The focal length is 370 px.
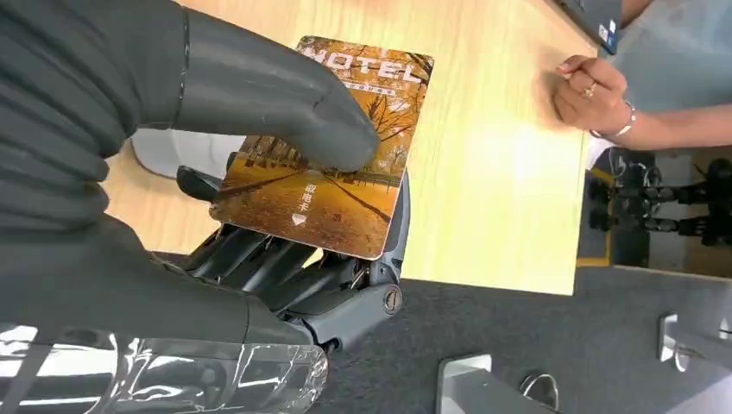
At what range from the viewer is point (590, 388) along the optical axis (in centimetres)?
212.8

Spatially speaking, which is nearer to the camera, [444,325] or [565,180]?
[565,180]

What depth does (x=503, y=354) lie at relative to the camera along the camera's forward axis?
5.424ft

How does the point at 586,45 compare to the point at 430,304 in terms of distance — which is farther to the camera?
the point at 430,304

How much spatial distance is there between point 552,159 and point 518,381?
1.585m

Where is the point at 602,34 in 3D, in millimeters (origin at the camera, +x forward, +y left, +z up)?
(519, -332, 247)

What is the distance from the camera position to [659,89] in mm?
710

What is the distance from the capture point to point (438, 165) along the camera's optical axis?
361mm

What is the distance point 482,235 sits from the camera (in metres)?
0.400

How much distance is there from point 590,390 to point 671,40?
2.111 m

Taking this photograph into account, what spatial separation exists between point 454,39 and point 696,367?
14.047 ft

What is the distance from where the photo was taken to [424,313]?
4.509 feet

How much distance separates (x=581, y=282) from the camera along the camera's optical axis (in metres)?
2.061

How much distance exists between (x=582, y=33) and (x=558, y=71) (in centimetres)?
13.2

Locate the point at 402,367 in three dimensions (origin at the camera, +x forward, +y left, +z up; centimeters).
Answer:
(131.9, -12.8, -56.0)

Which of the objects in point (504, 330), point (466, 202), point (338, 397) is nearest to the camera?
point (466, 202)

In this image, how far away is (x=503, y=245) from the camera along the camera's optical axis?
0.420 meters

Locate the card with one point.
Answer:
(345,209)
